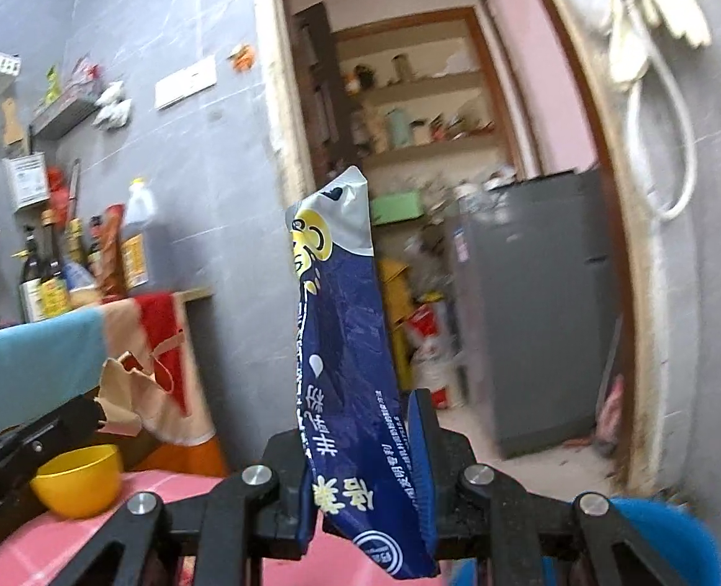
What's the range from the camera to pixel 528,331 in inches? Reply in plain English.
From the lens, pixel 528,331 is about 41.4 inches away.
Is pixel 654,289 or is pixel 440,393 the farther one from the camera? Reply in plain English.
Of the two, pixel 654,289 and pixel 440,393, the farther is pixel 440,393.
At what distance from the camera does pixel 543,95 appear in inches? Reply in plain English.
The z-distance from the camera to pixel 543,95 is 52.7 inches.
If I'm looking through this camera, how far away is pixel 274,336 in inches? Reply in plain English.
From the viewpoint of this photo, pixel 274,336 is 30.9 inches away.
